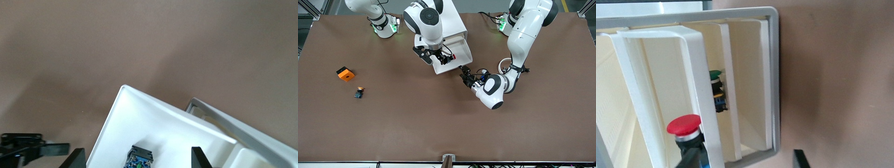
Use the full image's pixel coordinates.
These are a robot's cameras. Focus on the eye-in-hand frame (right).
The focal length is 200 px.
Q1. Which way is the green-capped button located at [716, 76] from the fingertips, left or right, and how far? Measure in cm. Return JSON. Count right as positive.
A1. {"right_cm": -7}

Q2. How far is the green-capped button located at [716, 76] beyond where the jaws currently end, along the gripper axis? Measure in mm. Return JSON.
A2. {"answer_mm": 218}

